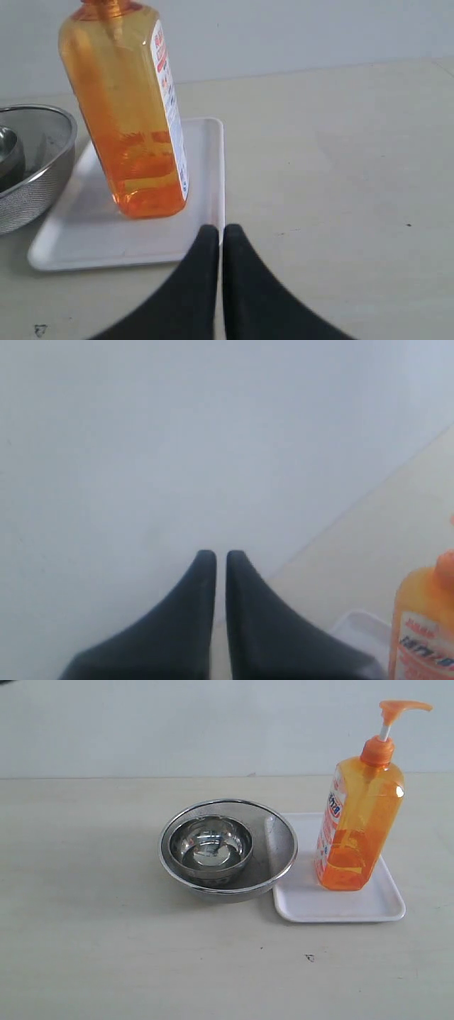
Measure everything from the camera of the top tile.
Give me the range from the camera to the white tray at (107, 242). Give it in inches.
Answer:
roughly 14.0 in
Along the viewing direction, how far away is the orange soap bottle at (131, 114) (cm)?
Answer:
roughly 30.7 cm
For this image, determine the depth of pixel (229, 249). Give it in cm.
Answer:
roughly 9.6 cm
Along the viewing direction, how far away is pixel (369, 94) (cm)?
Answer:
roughly 55.0 cm
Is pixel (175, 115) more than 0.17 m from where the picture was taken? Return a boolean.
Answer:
true
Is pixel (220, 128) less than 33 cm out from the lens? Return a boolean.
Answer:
false
